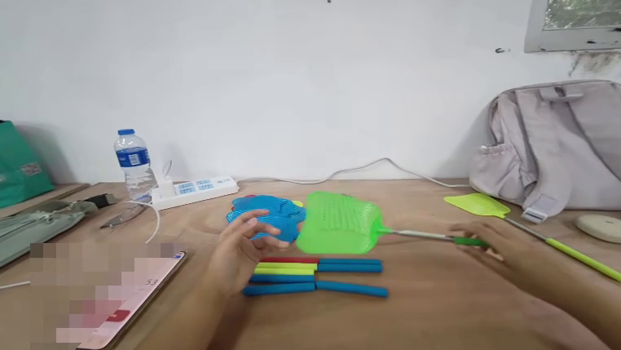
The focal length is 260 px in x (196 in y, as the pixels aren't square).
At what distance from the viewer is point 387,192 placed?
66.3 centimetres

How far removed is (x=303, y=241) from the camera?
359mm

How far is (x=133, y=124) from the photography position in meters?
0.72

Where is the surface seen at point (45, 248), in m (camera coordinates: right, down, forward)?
(-0.364, 0.129, 0.384)

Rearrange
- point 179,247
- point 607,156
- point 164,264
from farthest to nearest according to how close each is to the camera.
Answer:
point 607,156 > point 179,247 > point 164,264

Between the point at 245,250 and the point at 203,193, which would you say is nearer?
the point at 245,250

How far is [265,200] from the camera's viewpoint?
616mm

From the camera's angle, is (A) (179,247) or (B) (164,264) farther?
(A) (179,247)

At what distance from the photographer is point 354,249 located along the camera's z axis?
1.184ft

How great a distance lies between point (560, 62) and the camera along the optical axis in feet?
1.97

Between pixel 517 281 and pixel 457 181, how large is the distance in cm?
46.9

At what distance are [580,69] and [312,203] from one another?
0.82m

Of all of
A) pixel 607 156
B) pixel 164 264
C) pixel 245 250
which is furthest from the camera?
pixel 607 156

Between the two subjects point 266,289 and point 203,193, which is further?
point 203,193

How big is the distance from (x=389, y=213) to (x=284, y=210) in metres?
0.22

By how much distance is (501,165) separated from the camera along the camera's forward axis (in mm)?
584

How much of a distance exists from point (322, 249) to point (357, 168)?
422 mm

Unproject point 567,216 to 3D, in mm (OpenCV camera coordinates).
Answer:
(505, 102, 547)

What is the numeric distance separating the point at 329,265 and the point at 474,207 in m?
0.37

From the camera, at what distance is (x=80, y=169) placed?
2.624ft

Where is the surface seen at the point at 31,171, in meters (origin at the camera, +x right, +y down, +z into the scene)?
(-0.760, -0.014, 0.710)

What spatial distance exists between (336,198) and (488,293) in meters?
0.26

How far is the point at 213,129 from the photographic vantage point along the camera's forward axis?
71.1 centimetres
